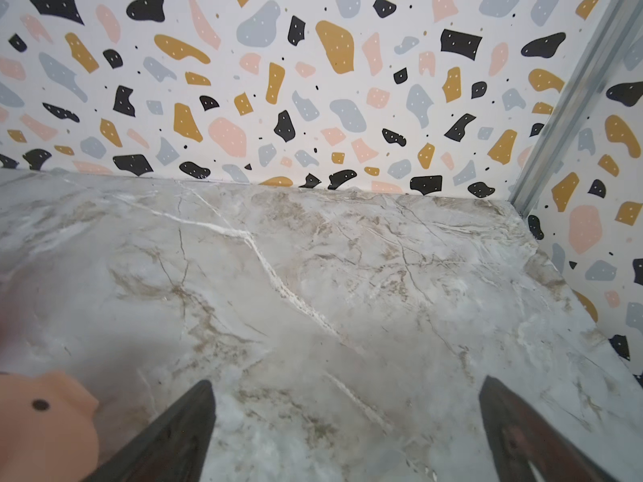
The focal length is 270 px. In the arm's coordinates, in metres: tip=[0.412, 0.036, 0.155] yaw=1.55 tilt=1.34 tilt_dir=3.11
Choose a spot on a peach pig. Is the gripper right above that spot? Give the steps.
Peach pig: pixel (27, 420)
Spot straight below the gripper: below the picture
Gap right in the picture ≈ -0.155 m
Gap up in the picture ≈ 0.006 m
Picture right, in the arm's axes = (cos(yaw), sin(yaw)) = (cos(1.55), sin(1.55)) = (0.021, 1.000)
Picture up, in the arm's axes = (-sin(yaw), cos(yaw)) = (-1.000, 0.021)
Move = gap right × picture right + gap up × picture up = -0.155 × (0.021, 1.000) + 0.006 × (-1.000, 0.021) = (-0.009, -0.155) m
New position = tip + move = (0.412, 0.036) + (-0.009, -0.155) = (0.403, -0.119) m
Distance to move = √((-0.009)² + (-0.155)²) = 0.155 m
Lined up (within 0.02 m)? 0.155 ≥ 0.02, so no
